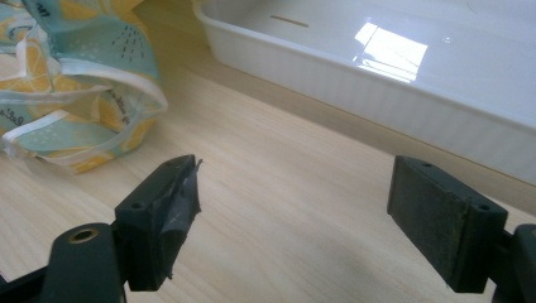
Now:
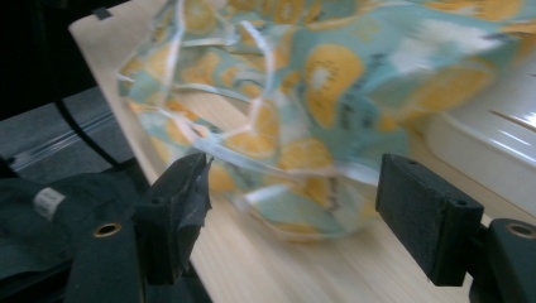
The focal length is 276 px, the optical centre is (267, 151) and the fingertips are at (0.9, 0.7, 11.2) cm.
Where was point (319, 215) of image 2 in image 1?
[109, 140]
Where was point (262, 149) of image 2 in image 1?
[39, 90]
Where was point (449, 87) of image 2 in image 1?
out of view
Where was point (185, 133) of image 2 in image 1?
out of view
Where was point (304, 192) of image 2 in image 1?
[86, 119]
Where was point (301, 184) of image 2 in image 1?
[80, 110]
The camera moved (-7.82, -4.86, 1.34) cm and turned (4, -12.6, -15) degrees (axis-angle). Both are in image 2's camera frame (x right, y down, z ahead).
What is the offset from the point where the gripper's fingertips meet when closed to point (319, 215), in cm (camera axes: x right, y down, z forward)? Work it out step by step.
In image 1: (109, 140)
Lens distortion: small
With the camera's turn undone = (109, 140) rotated by (-4, 12.6, 15) degrees = (186, 130)
Disparity in x = 186 - 319 = -133 px
Pixels from centre = 186 - 267 = -81 px
Depth = (focal length * move right - pixels from centre * move ahead) / disparity = (276 * (-7.82) - (-81) * 1.34) / (-133) = (-2158.32 - (-108.54)) / (-133) = -2049.78 / (-133) = 15.4 cm
Right of the camera = (x - centre x) * depth / focal length = (319 - 267) * 15.4 / 276 = 2.9 cm
Down from the camera = (y - centre y) * depth / focal length = (215 - 151) * 15.4 / 276 = 3.6 cm
Offset = (right, down, depth) - fingertips = (2.9, 3.6, 15.4) - (0.9, 0.7, 11.2) = (2.0, 2.9, 4.2) cm
If I closed now, would that point be between the fingertips? no
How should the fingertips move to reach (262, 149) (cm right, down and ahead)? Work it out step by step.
In image 1: (39, 90)
Lens distortion: small
With the camera's turn undone = (39, 90) rotated by (-4, 12.6, 15) degrees = (146, 75)
Disparity in x = 146 - 262 = -116 px
Pixels from centre = 146 - 267 = -121 px
Depth = (focal length * move right - pixels from centre * move ahead) / disparity = (276 * (-7.82) - (-121) * 1.34) / (-116) = (-2158.32 - (-162.14)) / (-116) = -1996.18 / (-116) = 17.2 cm
Right of the camera = (x - centre x) * depth / focal length = (262 - 267) * 17.2 / 276 = -0.3 cm
Down from the camera = (y - centre y) * depth / focal length = (149 - 151) * 17.2 / 276 = -0.1 cm
Offset = (right, down, depth) - fingertips = (-0.3, -0.1, 17.2) - (0.9, 0.7, 11.2) = (-1.2, -0.8, 6.0) cm
If I closed now, would that point be between the fingertips? no
